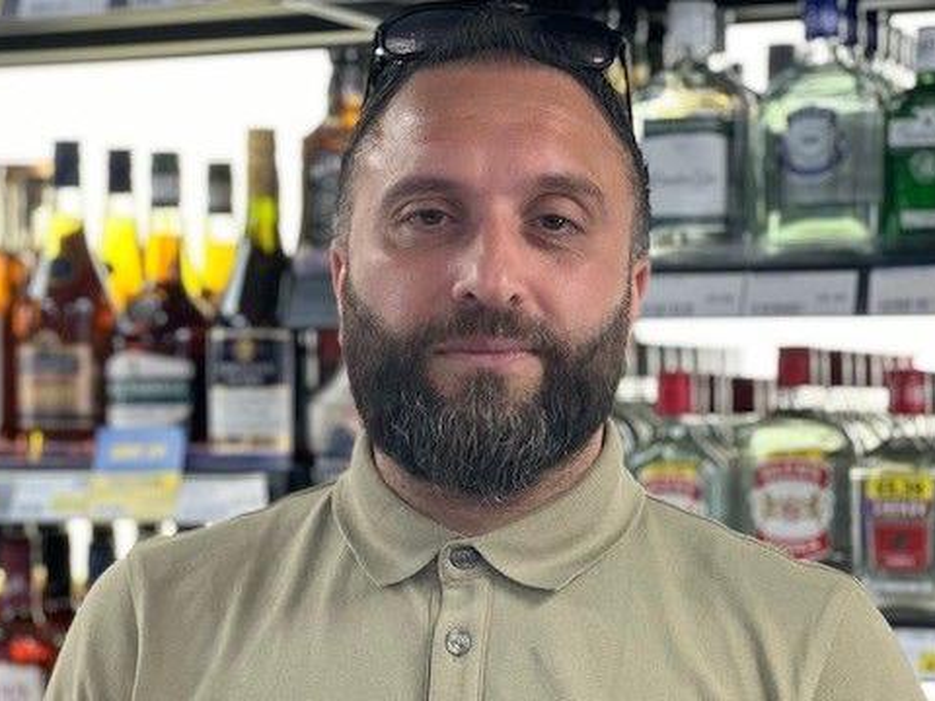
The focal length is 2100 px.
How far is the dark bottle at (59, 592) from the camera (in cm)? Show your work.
Edges: (50, 526), (58, 644)
Physical size ≈ 16.2 cm
Size in pixels = √((58 − 50)² + (644 − 526)²) = 118 px
Depth = focal length × physical size ÷ size in pixels = 2100 × 16.2 ÷ 118 = 288.3 cm
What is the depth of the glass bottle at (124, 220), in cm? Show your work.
Edges: (109, 151), (125, 307)
Physical size ≈ 23.6 cm
Size in pixels = √((125 − 109)² + (307 − 151)²) = 157 px
Depth = focal length × physical size ÷ size in pixels = 2100 × 23.6 ÷ 157 = 315.7 cm
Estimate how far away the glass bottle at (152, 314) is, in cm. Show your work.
Edges: (156, 153), (157, 423)
Physical size ≈ 36.2 cm
Size in pixels = √((157 − 156)² + (423 − 153)²) = 270 px
Depth = focal length × physical size ÷ size in pixels = 2100 × 36.2 ÷ 270 = 281.6 cm
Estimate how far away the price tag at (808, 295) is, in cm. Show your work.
Edges: (743, 294), (857, 292)
Physical size ≈ 12.2 cm
Size in pixels = √((857 − 743)² + (294 − 292)²) = 114 px
Depth = focal length × physical size ÷ size in pixels = 2100 × 12.2 ÷ 114 = 224.7 cm
